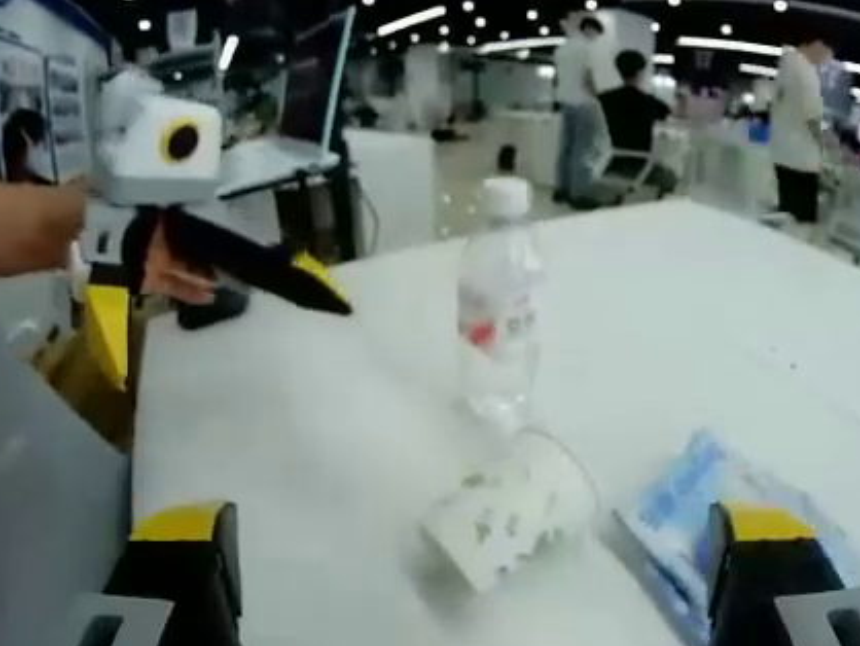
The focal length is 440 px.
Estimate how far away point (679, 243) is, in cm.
71.4
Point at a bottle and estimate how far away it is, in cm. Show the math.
Pixel: (498, 260)
Opposite edges: (460, 304), (536, 307)
Span in pixels = sqrt((536 - 460)^2 + (307 - 304)^2) = 76 px
Actual span: about 5.2 cm
Depth = focal length * actual span / span in pixels = 440 * 5.2 / 76 = 30.1 cm
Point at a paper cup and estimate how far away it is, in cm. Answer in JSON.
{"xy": [531, 500], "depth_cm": 20.1}
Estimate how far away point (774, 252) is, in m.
0.70
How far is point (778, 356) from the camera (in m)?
0.40
